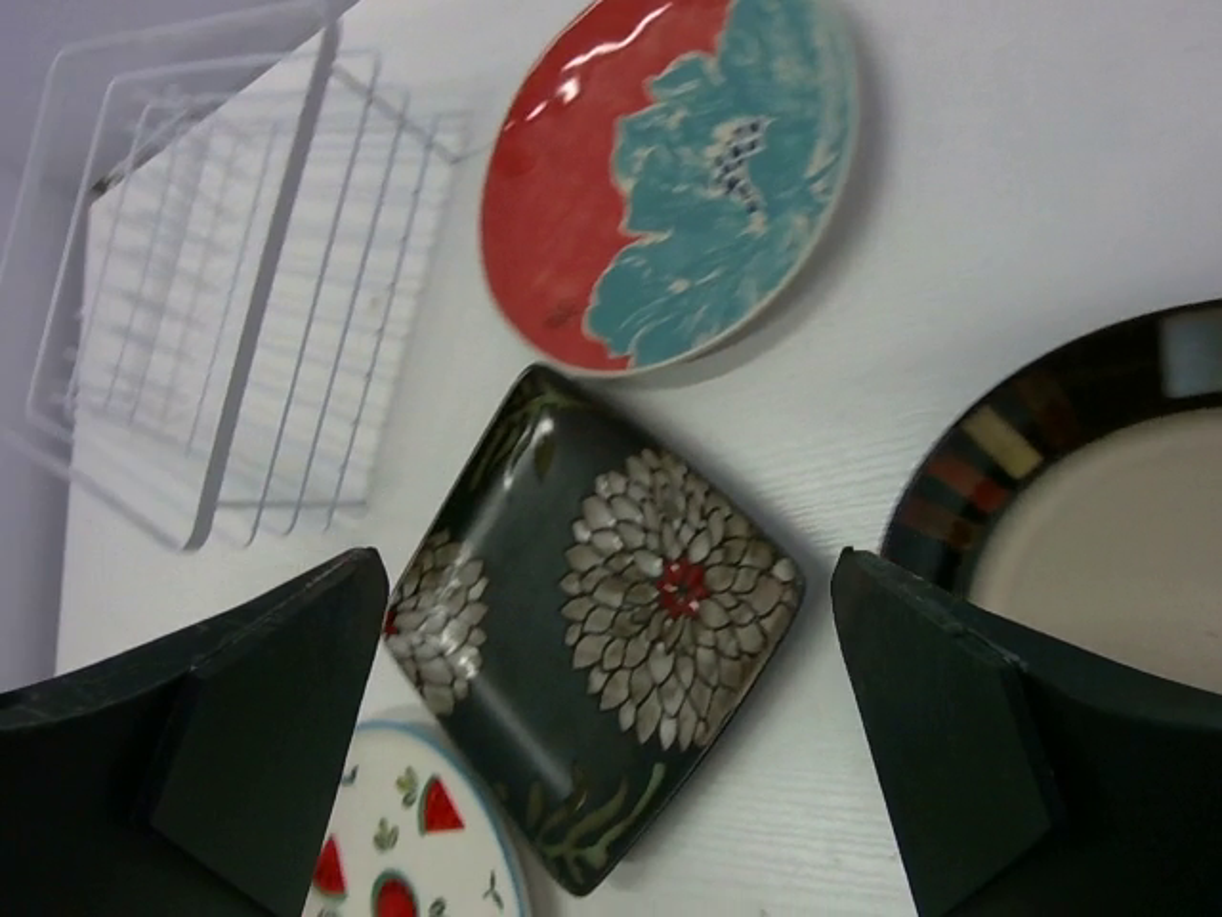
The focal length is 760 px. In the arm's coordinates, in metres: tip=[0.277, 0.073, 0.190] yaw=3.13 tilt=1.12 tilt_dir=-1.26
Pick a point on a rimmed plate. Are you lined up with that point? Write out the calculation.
Rimmed plate: at (1070, 535)
Going straight down, the gripper lands at: (870, 572)
Error right in the image ≈ 0.071 m
Error up in the image ≈ 0.011 m
Image right, in the arm's axes = (cos(yaw), sin(yaw)) = (cos(3.13), sin(3.13)) = (-1.000, 0.012)
Image up, in the arm's axes = (-sin(yaw), cos(yaw)) = (-0.012, -1.000)
Move = error right × image right + error up × image up = 0.071 × (-1.000, 0.012) + 0.011 × (-0.012, -1.000) = (-0.071, -0.010) m
New position = tip + move = (0.277, 0.073) + (-0.071, -0.010) = (0.206, 0.063) m
Distance to move = √((-0.071)² + (-0.010)²) = 0.072 m
Lined up (within 0.02 m)? 0.072 ≥ 0.02, so no
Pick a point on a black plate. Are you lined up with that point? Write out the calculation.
Black plate: at (497, 726)
Going straight down, the gripper lands at: (870, 572)
Error right in the image ≈ -0.190 m
Error up in the image ≈ -0.077 m
Image right, in the arm's axes = (cos(yaw), sin(yaw)) = (cos(3.13), sin(3.13)) = (-1.000, 0.012)
Image up, in the arm's axes = (-sin(yaw), cos(yaw)) = (-0.012, -1.000)
Move = error right × image right + error up × image up = -0.190 × (-1.000, 0.012) + (-0.077) × (-0.012, -1.000) = (0.191, 0.075) m
New position = tip + move = (0.277, 0.073) + (0.191, 0.075) = (0.468, 0.148) m
Distance to move = √(0.191² + 0.075²) = 0.205 m
Lined up (within 0.02 m)? 0.205 ≥ 0.02, so no
